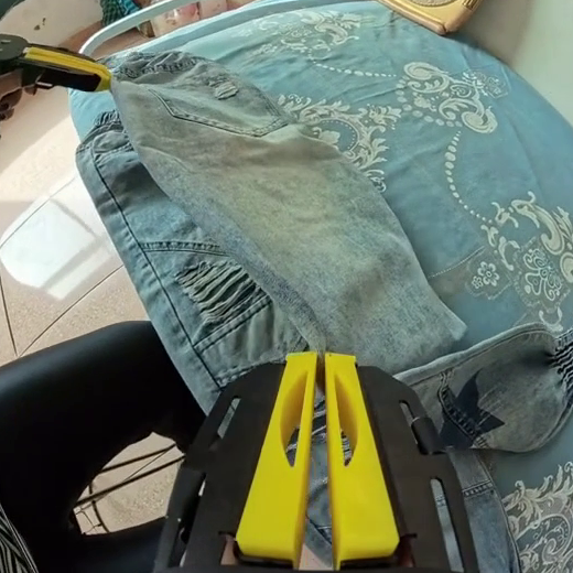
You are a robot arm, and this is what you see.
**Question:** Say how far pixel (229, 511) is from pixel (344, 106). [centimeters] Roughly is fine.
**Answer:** 62 centimeters or so.

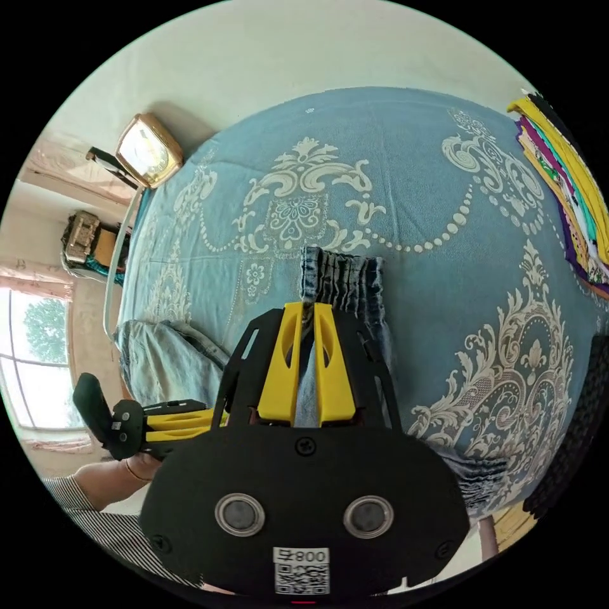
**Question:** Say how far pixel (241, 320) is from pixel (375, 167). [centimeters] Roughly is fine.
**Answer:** 34 centimeters or so.

